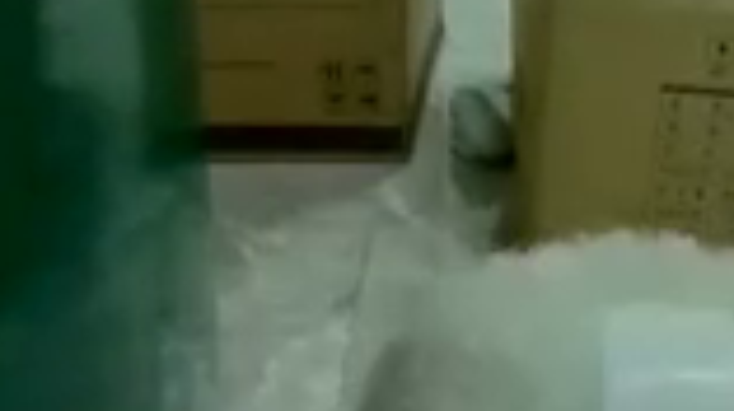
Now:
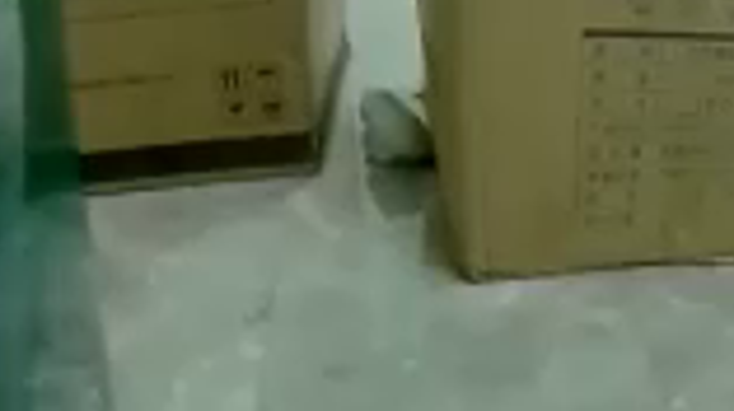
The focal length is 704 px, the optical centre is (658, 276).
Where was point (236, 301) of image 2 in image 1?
[327, 287]
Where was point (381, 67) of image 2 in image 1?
[472, 55]
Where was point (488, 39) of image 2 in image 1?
[575, 86]
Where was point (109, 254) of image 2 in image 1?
[219, 228]
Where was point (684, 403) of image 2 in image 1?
out of view
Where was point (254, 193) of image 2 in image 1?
[348, 177]
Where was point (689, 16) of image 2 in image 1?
out of view
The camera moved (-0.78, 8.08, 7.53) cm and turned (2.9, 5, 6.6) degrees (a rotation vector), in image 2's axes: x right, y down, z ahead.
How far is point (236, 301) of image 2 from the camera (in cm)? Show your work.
In image 1: (327, 287)
Lens distortion: too large to triangulate
Estimated depth: about 73.8 cm
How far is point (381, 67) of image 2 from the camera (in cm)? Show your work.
In image 1: (472, 55)
Lens distortion: too large to triangulate
Estimated depth: about 147.6 cm
